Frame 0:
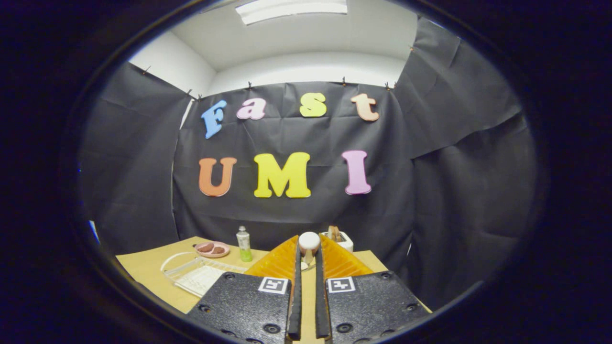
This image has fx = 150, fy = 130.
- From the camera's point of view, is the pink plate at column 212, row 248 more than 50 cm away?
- Yes.
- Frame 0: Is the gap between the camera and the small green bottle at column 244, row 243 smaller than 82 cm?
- Yes.
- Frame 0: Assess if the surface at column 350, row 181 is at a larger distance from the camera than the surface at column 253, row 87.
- No.
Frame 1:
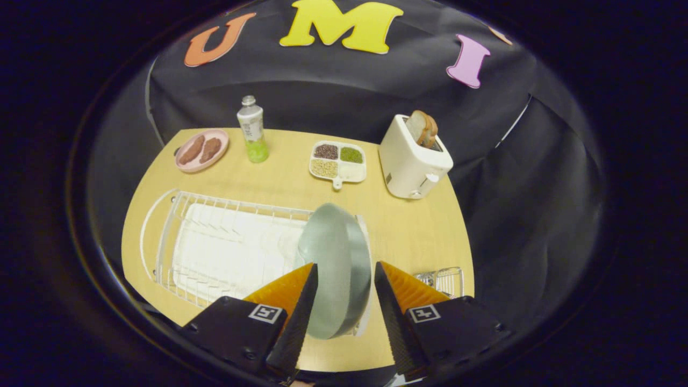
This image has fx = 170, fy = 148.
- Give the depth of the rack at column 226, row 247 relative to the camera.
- 29.3 cm.
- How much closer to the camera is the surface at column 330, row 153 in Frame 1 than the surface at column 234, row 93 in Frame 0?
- 51.3 cm.
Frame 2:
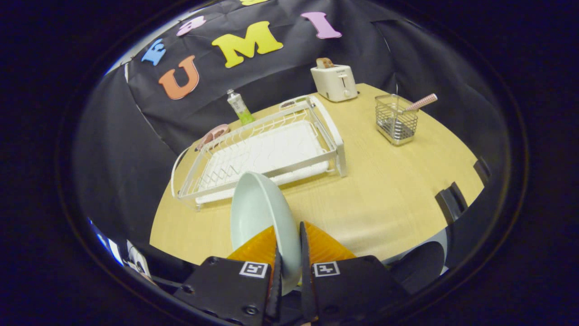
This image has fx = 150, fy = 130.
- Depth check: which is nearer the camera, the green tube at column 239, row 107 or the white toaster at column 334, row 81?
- The white toaster.
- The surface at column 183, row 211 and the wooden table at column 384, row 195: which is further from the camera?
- The surface at column 183, row 211.
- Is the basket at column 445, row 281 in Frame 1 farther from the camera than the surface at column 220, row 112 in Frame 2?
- No.
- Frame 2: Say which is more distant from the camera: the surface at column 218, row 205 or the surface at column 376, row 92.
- The surface at column 376, row 92.
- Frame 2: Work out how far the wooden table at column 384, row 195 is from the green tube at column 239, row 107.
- 62.3 cm.
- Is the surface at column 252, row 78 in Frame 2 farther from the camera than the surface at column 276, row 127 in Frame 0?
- No.
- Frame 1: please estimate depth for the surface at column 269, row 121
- 56.5 cm.
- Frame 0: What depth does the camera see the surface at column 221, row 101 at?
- 103.8 cm.
